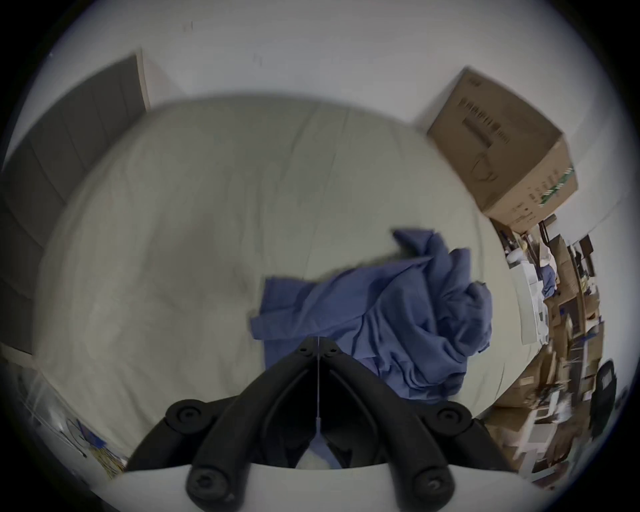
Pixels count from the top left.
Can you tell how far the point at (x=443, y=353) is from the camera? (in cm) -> Approximately 21.3 cm
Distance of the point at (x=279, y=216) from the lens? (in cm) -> Approximately 30.4 cm
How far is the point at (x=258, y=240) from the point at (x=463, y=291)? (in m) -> Approximately 0.339 m
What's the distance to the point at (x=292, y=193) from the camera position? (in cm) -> Approximately 33.2 cm
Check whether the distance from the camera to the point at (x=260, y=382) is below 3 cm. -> No
